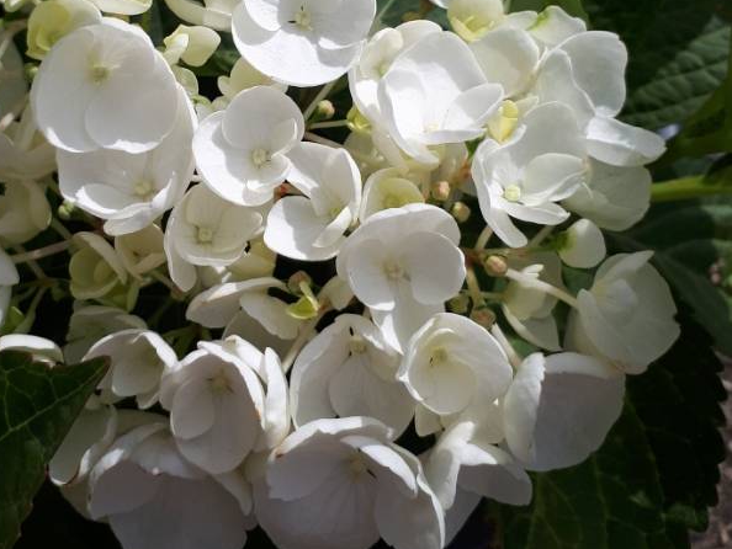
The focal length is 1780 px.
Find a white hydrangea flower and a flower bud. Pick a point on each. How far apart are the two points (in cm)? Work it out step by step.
White hydrangea flower: at (348, 495), depth ≈ 36.5 cm
Flower bud: at (57, 22), depth ≈ 35.4 cm
Difference across the image ≈ 11.2 cm
Depth difference = 36.5 - 35.4 = 1.1 cm
Straight-line distance = sqrt(difference across the image^2 + depth difference^2) = sqrt(11.2^2 + 1.1^2) = 11.3 cm
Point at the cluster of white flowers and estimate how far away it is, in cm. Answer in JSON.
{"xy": [266, 192], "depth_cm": 34.2}
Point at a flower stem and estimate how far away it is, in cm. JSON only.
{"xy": [542, 287], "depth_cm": 35.9}
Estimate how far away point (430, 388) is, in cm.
34.3
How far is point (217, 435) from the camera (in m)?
0.355
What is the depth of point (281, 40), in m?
0.353
